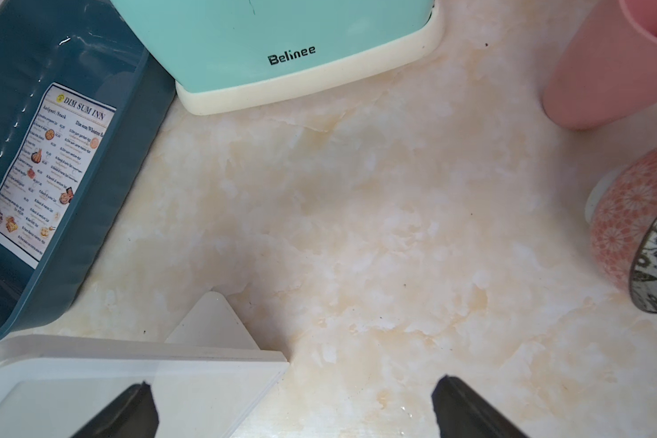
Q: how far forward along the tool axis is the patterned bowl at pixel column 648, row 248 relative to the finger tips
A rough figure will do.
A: 89 mm in the pointing direction.
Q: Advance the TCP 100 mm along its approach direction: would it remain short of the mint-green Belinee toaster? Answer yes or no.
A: Yes
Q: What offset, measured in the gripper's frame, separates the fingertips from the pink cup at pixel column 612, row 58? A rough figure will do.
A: Move 201 mm to the right, 94 mm up and 154 mm forward.
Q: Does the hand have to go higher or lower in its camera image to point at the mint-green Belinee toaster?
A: It has to go up to point at the mint-green Belinee toaster.
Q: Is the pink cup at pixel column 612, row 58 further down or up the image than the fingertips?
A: In the image, the pink cup at pixel column 612, row 58 appears further up.
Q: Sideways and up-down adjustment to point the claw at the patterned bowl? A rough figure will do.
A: Move the gripper 203 mm to the right and 1 mm up.
